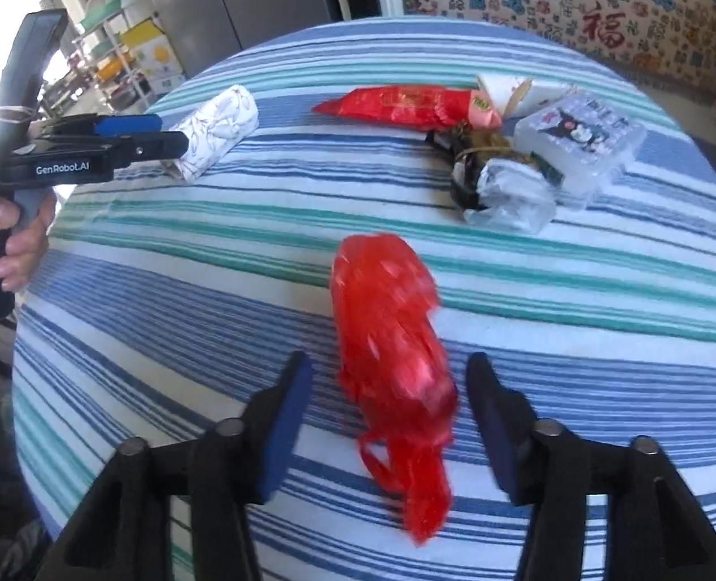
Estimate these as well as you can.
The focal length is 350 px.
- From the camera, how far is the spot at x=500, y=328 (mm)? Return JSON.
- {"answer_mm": 141}
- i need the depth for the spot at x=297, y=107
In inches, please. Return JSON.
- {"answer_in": 10.3}
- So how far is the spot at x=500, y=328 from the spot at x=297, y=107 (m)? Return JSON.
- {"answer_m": 0.238}
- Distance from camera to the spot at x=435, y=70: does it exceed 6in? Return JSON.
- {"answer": true}
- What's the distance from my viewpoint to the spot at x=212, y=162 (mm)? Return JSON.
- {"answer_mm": 239}
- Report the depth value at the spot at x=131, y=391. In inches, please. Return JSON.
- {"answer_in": 6.4}
